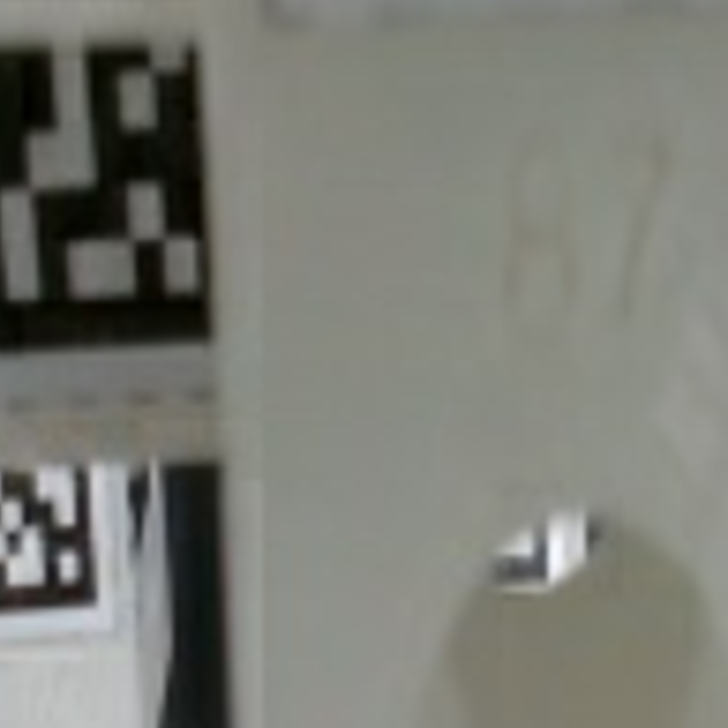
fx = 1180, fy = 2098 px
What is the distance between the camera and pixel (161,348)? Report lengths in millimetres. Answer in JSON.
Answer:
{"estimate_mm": 96}
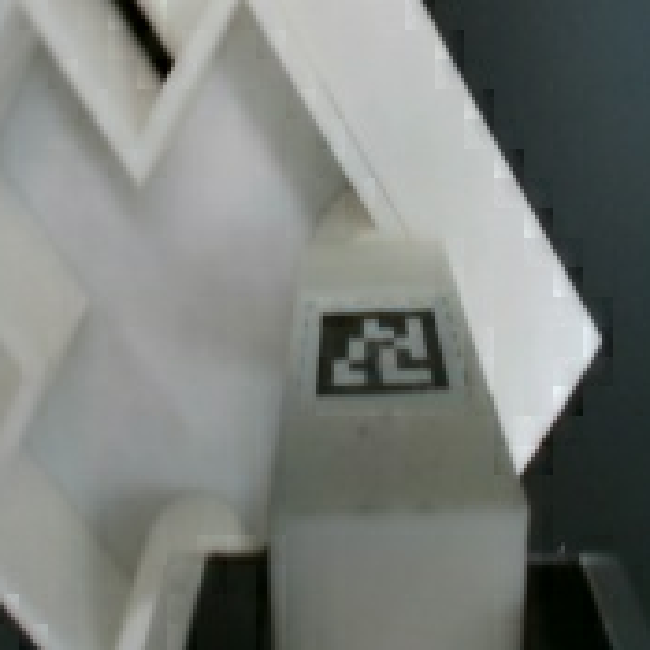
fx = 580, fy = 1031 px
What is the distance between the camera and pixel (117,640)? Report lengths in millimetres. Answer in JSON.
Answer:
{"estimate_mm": 161}
